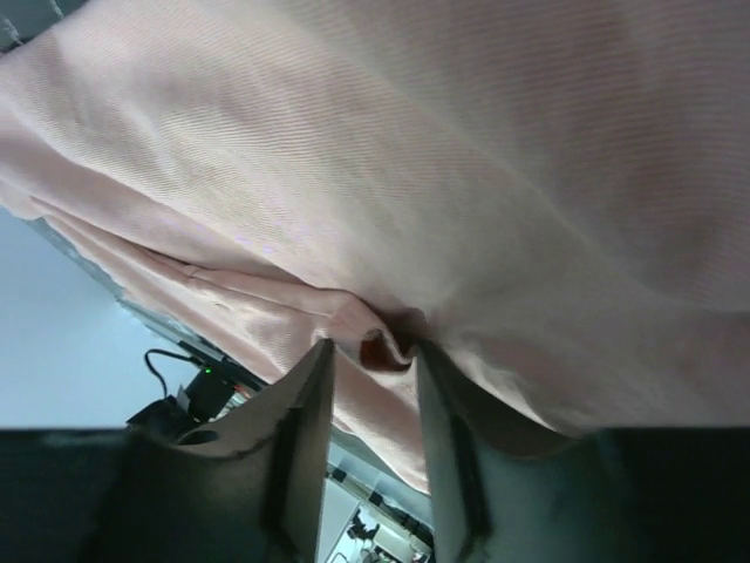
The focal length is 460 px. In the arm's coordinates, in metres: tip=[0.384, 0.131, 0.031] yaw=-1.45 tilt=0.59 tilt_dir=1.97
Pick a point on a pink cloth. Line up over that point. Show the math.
Pink cloth: pixel (165, 143)
Where the gripper would land: (374, 346)
Error right in the picture ≈ -0.073 m
Error up in the picture ≈ 0.047 m
Picture right, in the arm's axes = (cos(yaw), sin(yaw)) = (cos(-1.45), sin(-1.45)) = (0.121, -0.993)
Picture up, in the arm's axes = (-sin(yaw), cos(yaw)) = (0.993, 0.121)
Move = error right · picture right + error up · picture up = -0.073 · (0.121, -0.993) + 0.047 · (0.993, 0.121) = (0.038, 0.078) m
New position = tip + move = (0.384, 0.131) + (0.038, 0.078) = (0.422, 0.209) m
Distance to move = √(0.038² + 0.078²) = 0.087 m
Lined up before moving (within 0.02 m)? 0.087 ≥ 0.02, so no
